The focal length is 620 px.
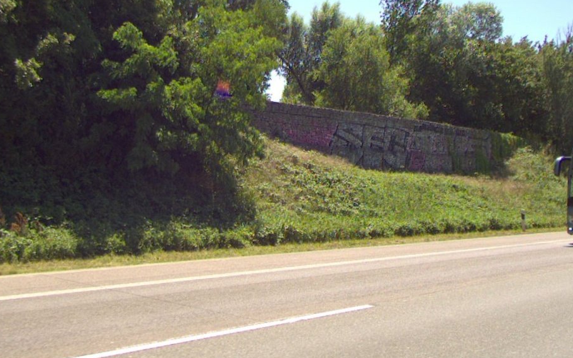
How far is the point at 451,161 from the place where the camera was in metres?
42.0

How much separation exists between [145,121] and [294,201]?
741 centimetres

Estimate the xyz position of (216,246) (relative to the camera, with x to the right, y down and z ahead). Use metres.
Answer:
(-2.06, 1.90, 18.05)

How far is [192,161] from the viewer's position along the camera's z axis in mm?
23661

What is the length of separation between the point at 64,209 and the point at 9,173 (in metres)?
2.19

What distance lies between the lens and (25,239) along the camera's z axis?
1412cm

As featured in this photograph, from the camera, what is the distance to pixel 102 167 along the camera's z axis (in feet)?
64.4

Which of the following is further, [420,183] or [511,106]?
[511,106]

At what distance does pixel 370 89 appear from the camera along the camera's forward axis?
130ft

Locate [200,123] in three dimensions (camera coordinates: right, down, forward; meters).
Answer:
(-2.91, -1.79, 20.98)

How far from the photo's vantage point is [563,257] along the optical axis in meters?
16.3

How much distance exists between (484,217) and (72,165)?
1993cm

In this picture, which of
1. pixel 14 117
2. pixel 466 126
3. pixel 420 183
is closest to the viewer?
pixel 14 117

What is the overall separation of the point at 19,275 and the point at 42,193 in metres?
6.64

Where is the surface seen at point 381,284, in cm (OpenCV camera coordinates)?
(155, 170, 1063)

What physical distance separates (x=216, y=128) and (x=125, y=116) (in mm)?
3102

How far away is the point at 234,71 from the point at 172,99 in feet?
9.89

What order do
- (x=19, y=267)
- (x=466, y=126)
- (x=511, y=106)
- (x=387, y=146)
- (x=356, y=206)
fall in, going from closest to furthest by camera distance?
(x=19, y=267), (x=356, y=206), (x=387, y=146), (x=466, y=126), (x=511, y=106)

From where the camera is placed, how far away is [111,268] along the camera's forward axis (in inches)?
491

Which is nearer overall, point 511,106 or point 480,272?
point 480,272

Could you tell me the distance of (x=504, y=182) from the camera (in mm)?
40801

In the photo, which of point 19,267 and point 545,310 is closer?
point 545,310

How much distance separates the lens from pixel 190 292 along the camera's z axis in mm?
9523
